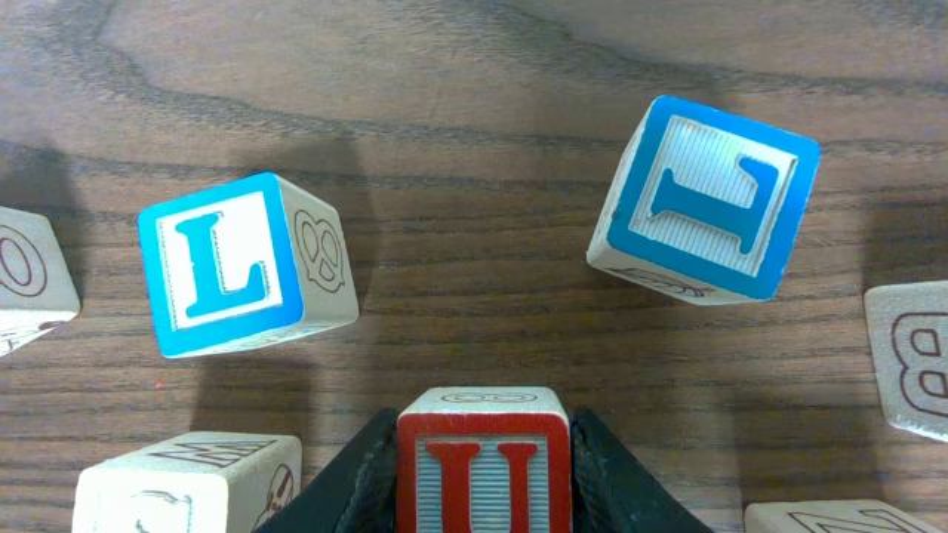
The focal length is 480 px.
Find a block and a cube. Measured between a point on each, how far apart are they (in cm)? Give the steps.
Block: at (248, 274), depth ≈ 9.0 cm
Cube: at (482, 434), depth ≈ 7.8 cm
Difference in the image plane ≈ 5.1 cm
Depth difference = 9.0 - 7.8 = 1.2 cm
Distance = √(difference in the image plane² + depth difference²) = √(5.1² + 1.2²) = 5.2 cm
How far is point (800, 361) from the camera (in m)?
0.107
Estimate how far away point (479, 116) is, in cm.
12.0
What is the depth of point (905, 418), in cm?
9.8
